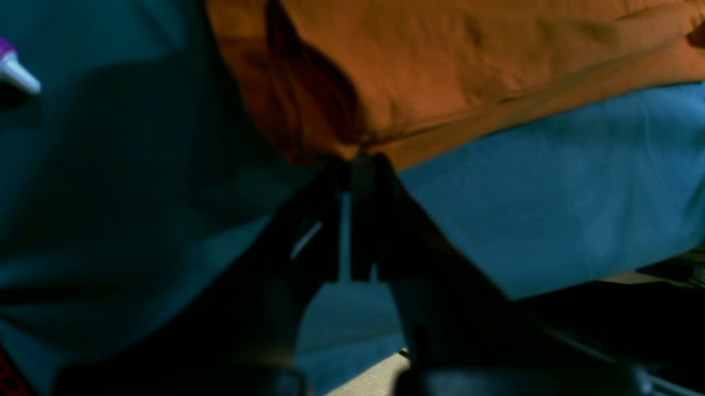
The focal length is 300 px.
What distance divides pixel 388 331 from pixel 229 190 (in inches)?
4.72

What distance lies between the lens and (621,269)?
252 millimetres

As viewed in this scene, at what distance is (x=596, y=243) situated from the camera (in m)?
0.238

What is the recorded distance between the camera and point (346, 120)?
13.5 cm

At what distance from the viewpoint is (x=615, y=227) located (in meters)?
0.245

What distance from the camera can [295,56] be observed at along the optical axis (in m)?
0.132

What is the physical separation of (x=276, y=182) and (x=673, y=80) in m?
0.347

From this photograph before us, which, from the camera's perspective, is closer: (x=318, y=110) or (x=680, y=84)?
(x=318, y=110)

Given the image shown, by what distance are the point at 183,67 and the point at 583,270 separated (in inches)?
11.70

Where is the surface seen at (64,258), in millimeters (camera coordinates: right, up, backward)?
(-119, -23, -119)

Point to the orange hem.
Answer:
(467,60)

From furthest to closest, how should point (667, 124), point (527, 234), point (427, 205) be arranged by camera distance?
point (667, 124), point (527, 234), point (427, 205)

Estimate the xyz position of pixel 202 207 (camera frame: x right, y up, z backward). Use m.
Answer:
(-0.071, -0.003, -0.136)

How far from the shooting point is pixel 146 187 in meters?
0.127

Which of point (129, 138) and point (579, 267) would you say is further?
point (579, 267)

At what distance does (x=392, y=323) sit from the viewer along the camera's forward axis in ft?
0.582

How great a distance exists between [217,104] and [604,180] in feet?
0.920

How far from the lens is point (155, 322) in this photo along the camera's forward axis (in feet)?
0.433
